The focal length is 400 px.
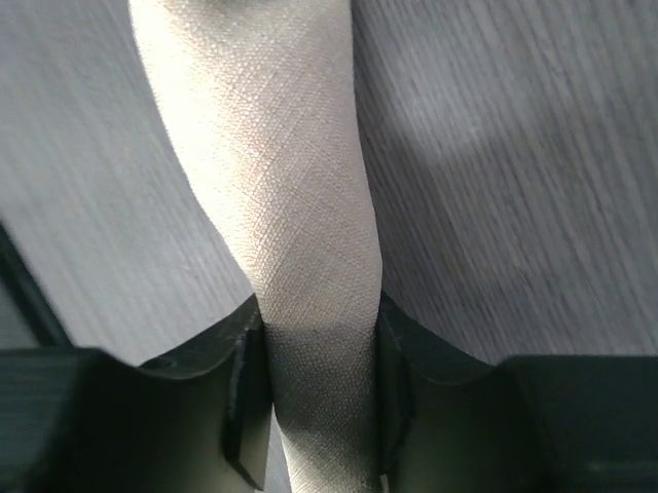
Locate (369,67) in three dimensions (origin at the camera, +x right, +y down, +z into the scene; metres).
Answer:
(0.012, -0.056, 0.125)

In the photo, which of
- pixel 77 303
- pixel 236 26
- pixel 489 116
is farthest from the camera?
pixel 77 303

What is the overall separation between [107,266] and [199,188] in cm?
13.7

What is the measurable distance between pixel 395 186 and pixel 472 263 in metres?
0.036

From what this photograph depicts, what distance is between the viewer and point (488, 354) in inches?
5.47

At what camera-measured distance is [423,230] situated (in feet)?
0.441

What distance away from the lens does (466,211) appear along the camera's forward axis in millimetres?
127

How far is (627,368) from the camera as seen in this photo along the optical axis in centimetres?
3.3

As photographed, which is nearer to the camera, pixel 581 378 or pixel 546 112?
pixel 581 378

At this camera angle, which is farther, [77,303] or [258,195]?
[77,303]

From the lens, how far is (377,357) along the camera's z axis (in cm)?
11.4

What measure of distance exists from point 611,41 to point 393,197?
0.070 meters

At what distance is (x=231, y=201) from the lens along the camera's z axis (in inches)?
3.84

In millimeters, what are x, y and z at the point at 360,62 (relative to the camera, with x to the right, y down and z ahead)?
(9, -58, 126)

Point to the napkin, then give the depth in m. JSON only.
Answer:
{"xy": [278, 154], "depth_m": 0.095}

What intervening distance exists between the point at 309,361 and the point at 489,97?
89mm

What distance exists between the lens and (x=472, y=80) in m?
0.115

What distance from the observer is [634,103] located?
4.02 inches
